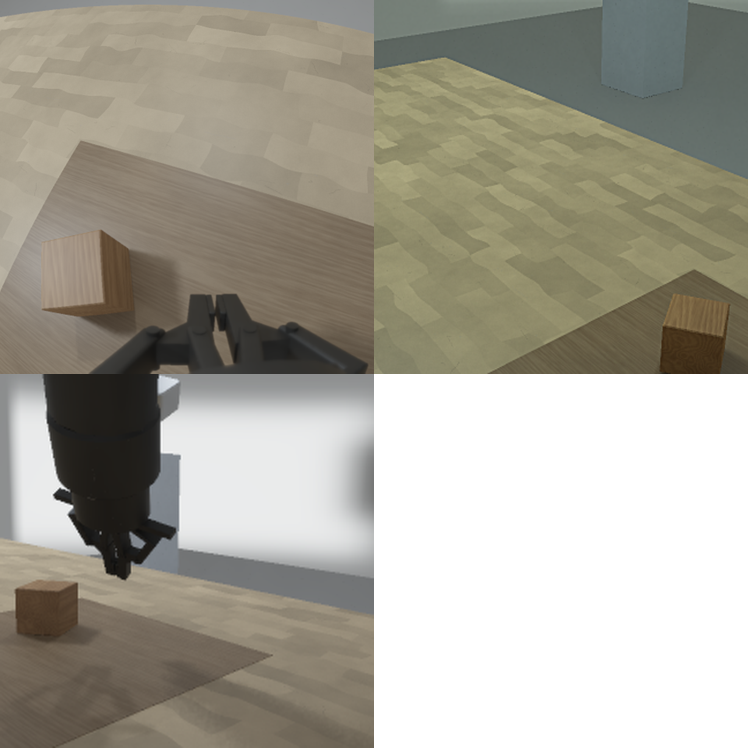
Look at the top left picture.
Estimate depth: the cube @ column 86, row 275.
Options: 0.173 metres | 0.092 metres
0.173 metres
Estimate depth: point column 152, row 74.
Options: 0.299 metres | 0.186 metres
0.299 metres
Estimate depth: point column 127, row 124.
Options: 0.823 metres | 0.477 metres | 0.277 metres | 1.421 metres
0.277 metres
Estimate depth: point column 30, row 138.
Options: 0.081 metres | 0.156 metres | 0.302 metres | 0.585 metres
0.302 metres
